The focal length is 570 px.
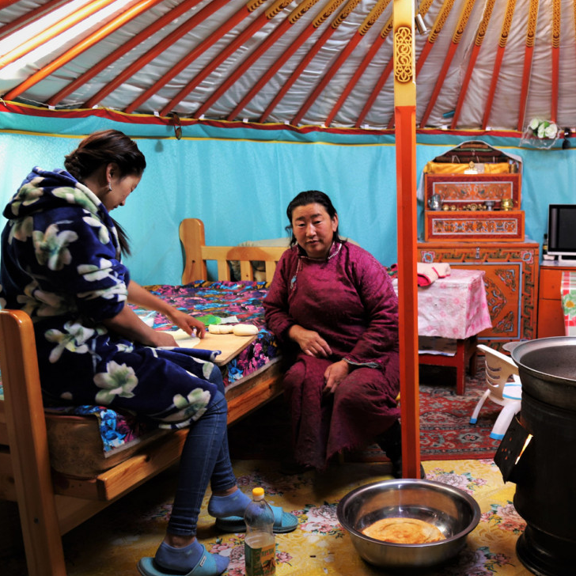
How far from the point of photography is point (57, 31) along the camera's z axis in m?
2.59

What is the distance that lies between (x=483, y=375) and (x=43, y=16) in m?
3.27

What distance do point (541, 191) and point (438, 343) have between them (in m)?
2.00

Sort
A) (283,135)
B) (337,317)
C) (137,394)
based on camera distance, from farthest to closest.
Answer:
(283,135), (337,317), (137,394)

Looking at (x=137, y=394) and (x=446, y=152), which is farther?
(x=446, y=152)

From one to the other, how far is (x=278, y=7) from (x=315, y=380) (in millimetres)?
2020

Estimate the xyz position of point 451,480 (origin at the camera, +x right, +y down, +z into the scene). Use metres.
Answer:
(0.67, 0.79, 2.33)

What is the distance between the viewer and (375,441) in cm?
246

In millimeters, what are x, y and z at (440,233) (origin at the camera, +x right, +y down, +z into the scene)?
(1174, -418, 4376)

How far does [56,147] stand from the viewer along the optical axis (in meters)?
3.44

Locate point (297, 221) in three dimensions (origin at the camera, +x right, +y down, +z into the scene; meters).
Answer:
(0.04, -0.29, 2.48)

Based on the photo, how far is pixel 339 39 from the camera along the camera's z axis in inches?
142

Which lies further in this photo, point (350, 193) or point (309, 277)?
point (350, 193)

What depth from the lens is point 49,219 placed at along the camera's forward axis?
148cm

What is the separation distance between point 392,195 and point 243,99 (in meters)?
1.50

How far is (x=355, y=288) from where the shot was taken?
2.45 metres

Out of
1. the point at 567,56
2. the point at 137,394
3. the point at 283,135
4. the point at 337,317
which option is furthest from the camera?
the point at 283,135

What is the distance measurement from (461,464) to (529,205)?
293 centimetres

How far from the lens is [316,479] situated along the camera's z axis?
240cm

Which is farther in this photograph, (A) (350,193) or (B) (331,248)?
(A) (350,193)

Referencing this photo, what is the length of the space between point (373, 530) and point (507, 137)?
147 inches

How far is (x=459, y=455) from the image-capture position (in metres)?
2.56

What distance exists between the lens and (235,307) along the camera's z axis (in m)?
3.04
